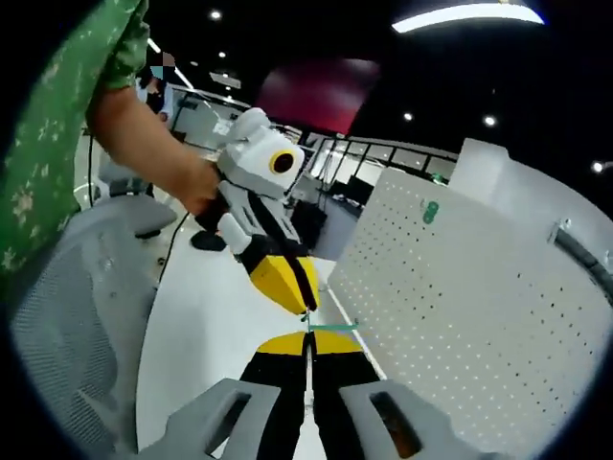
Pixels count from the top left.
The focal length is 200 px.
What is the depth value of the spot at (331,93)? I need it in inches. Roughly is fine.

23 inches

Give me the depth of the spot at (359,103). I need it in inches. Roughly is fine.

21 inches

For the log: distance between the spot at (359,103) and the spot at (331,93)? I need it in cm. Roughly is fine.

13 centimetres

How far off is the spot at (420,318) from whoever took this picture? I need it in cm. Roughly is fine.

30 centimetres

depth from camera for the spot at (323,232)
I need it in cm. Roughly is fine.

263 centimetres

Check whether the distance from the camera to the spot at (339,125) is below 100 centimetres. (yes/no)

yes

